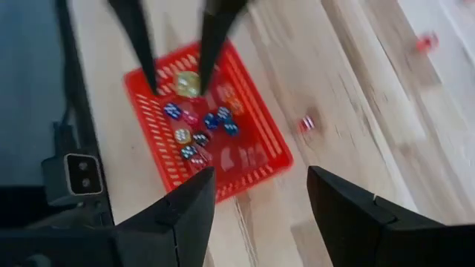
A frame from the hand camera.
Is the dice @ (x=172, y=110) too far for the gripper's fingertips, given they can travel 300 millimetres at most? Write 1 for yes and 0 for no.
0

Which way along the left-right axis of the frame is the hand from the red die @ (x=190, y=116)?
right

